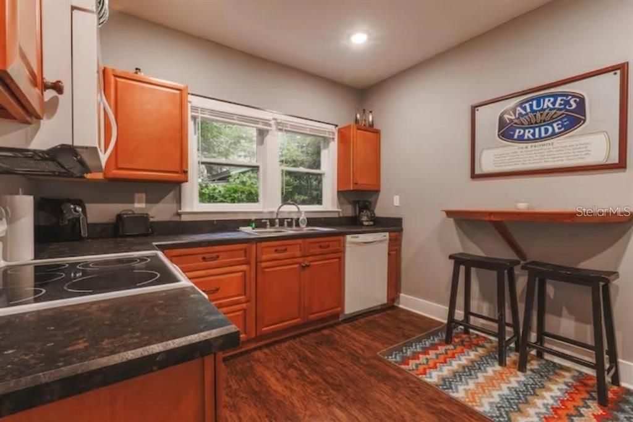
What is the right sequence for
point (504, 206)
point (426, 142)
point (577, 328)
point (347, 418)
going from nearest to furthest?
point (347, 418) → point (577, 328) → point (504, 206) → point (426, 142)

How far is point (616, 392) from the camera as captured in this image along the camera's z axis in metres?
1.89

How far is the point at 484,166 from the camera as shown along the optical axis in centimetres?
267

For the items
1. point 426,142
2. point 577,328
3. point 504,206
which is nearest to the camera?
point 577,328

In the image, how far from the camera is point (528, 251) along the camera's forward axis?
242cm

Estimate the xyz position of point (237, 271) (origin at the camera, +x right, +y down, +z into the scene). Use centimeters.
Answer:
(-61, 47, 234)

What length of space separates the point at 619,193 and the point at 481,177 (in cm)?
90

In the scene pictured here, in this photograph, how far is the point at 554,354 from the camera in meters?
1.90

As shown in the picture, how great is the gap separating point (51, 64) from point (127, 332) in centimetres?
83

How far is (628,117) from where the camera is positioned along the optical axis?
1.94 m

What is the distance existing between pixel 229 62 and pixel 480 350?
334cm

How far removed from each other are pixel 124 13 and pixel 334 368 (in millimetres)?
3154

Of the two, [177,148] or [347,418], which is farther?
[177,148]

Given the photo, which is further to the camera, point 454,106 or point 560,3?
point 454,106

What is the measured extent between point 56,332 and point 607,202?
2866 mm

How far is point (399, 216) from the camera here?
3.46m

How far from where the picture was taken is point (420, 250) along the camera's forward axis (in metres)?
3.24

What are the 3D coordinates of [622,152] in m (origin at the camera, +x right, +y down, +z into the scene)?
(1.97, -0.38, 1.96)

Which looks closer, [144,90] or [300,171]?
[144,90]

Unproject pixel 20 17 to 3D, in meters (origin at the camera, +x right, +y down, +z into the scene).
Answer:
(-0.61, -0.40, 0.62)

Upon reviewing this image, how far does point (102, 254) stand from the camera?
1.55 meters

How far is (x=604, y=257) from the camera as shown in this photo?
2.03 meters

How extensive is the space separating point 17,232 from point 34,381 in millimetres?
1275
